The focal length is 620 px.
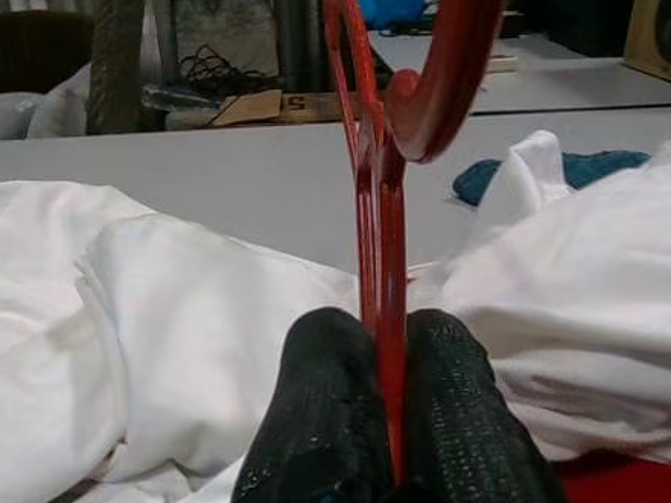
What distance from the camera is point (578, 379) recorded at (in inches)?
6.28

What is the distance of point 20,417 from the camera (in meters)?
0.199

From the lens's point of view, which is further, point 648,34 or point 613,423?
point 648,34

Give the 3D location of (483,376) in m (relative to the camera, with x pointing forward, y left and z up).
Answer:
(0.075, -0.018, -0.015)

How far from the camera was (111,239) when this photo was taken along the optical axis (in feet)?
0.849

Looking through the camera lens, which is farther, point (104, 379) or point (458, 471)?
point (104, 379)

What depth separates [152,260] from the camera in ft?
0.797

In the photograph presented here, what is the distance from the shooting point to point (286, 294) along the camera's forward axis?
0.802ft

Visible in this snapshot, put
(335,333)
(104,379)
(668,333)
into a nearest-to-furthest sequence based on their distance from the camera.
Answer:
(335,333) → (668,333) → (104,379)

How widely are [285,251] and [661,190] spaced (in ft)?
0.854

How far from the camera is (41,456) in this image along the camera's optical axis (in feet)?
0.631

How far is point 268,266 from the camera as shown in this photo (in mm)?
255

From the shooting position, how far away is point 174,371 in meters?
0.203

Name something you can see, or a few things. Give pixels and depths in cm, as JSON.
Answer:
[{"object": "hook", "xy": [457, 23], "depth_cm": 5.4}]

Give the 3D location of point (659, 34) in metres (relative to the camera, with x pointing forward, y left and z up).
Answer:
(0.940, -0.480, 0.321)

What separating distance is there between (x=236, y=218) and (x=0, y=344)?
0.252 metres

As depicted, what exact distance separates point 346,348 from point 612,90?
0.910m

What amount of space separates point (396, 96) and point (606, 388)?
0.386 ft
